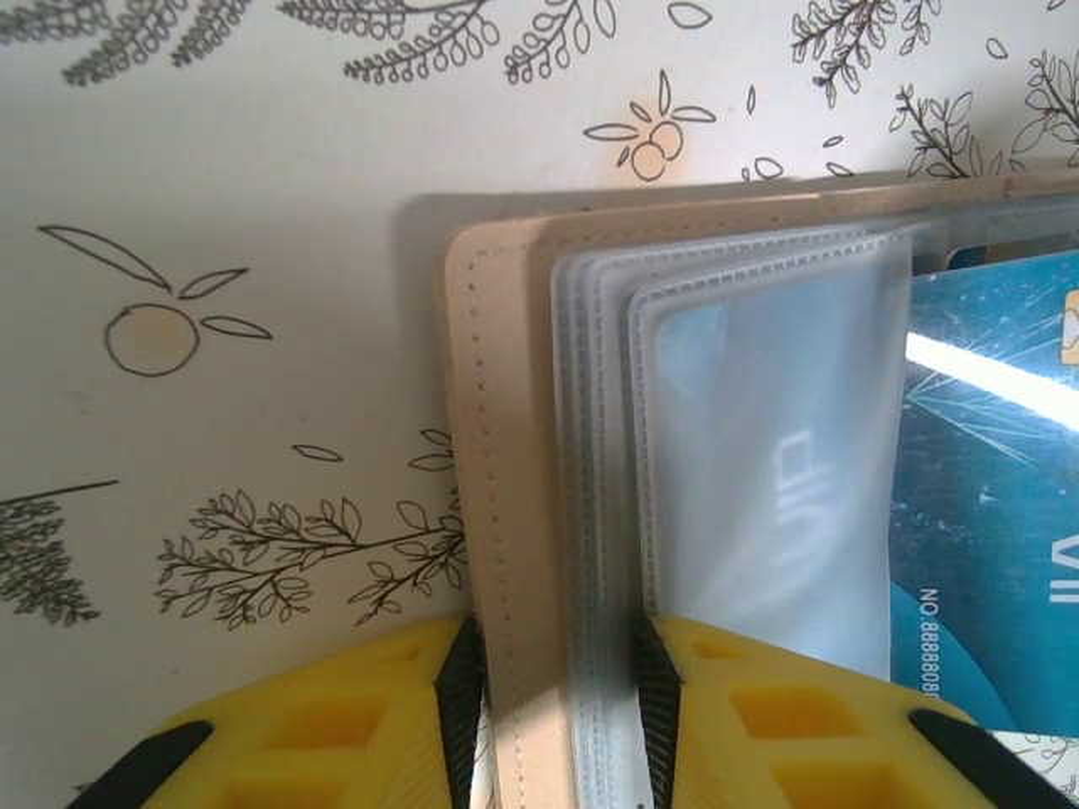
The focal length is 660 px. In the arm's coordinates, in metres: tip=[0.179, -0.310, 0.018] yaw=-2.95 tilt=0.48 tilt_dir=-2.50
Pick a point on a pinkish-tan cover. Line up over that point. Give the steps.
Pinkish-tan cover: at (503, 508)
Spot straight below the gripper: (557, 645)
Offset right in the picture: about -0.009 m
Offset up in the picture: about 0.023 m
Picture right, in the arm's axes = (cos(yaw), sin(yaw)) = (cos(-2.95), sin(-2.95)) = (-0.982, -0.190)
Picture up, in the arm's axes = (-sin(yaw), cos(yaw)) = (0.190, -0.982)
Move = offset right * picture right + offset up * picture up = -0.009 * (-0.982, -0.190) + 0.023 * (0.190, -0.982) = (0.013, -0.021) m
Goal = tip + move = (0.179, -0.310) + (0.013, -0.021) = (0.192, -0.331) m
Length of the move = sqrt(0.013^2 + (-0.021)^2) = 0.025 m
Lined up before moving (within 0.02 m)? 0.025 >= 0.02, so no
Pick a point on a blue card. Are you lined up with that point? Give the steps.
Blue card: at (995, 489)
Spot straight below the gripper: (557, 645)
Offset right in the picture: about 0.067 m
Offset up in the picture: about 0.018 m
Picture right, in the arm's axes = (cos(yaw), sin(yaw)) = (cos(-2.95), sin(-2.95)) = (-0.982, -0.190)
Picture up, in the arm's axes = (-sin(yaw), cos(yaw)) = (0.190, -0.982)
Move = offset right * picture right + offset up * picture up = 0.067 * (-0.982, -0.190) + 0.018 * (0.190, -0.982) = (-0.062, -0.030) m
Goal = tip + move = (0.179, -0.310) + (-0.062, -0.030) = (0.117, -0.340) m
Length of the move = sqrt((-0.062)^2 + (-0.030)^2) = 0.069 m
Lined up (within 0.02 m)? 0.069 >= 0.02, so no
